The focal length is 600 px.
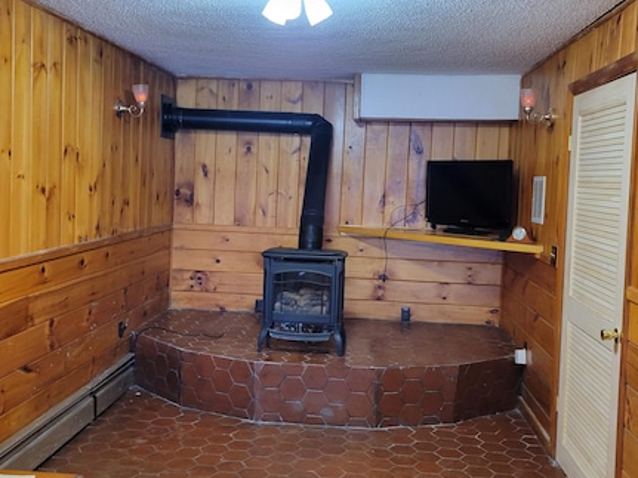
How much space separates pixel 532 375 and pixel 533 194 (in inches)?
42.1

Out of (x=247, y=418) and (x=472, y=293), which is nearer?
(x=247, y=418)

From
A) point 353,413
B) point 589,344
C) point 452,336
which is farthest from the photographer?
point 452,336

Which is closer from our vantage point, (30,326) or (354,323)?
(30,326)

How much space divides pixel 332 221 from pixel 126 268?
1.56m

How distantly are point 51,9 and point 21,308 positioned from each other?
1.38 m

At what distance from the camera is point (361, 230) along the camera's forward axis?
433 cm

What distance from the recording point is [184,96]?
4.57 metres

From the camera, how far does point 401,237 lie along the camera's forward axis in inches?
163

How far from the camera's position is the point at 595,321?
2596mm

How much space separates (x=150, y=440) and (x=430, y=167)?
2.57 metres

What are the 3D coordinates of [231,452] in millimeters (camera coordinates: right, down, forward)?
(-443, 1078, 3093)

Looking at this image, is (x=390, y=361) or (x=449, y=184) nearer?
(x=390, y=361)

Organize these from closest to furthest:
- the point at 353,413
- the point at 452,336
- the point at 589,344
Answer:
the point at 589,344 → the point at 353,413 → the point at 452,336

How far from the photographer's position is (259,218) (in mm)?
4605

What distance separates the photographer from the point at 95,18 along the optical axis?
2.88 meters

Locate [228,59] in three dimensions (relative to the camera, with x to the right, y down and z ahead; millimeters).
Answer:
(-585, -1161, 3816)

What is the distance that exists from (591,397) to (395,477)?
0.96 m

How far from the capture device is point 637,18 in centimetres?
223

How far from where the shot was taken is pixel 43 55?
273 cm

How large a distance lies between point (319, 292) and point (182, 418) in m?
1.12

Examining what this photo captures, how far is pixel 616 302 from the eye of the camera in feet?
7.79

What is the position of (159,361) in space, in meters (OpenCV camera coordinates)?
(-1.00, 0.77, 3.78)
